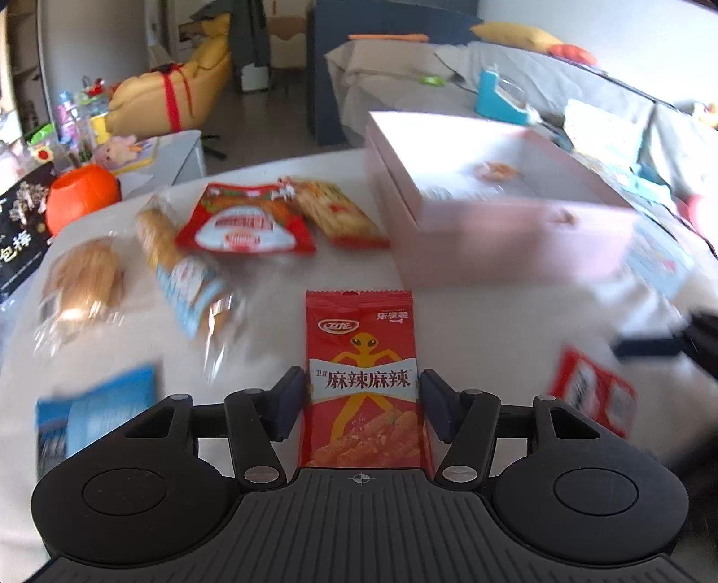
How far back from the lens is the red-white pouch at (244, 224) in m? Don't guess: give "NOT_FOUND" if it isn't shown.
=> 0.222 meters.
Pixel (387, 367) closer than 0.074 meters to the lens? True or false?
=> False.
Does pixel (351, 176) lie beyond 0.2 meters of the camera? True or false?
=> True.
Hey, which is nearer the camera, the cracker pack at (337, 215) or pixel (482, 92)? Don't guess: give "NOT_FOUND" if it isn't shown.
=> The cracker pack at (337, 215).
Do you have the blue packet in sight? True or false?
=> True.
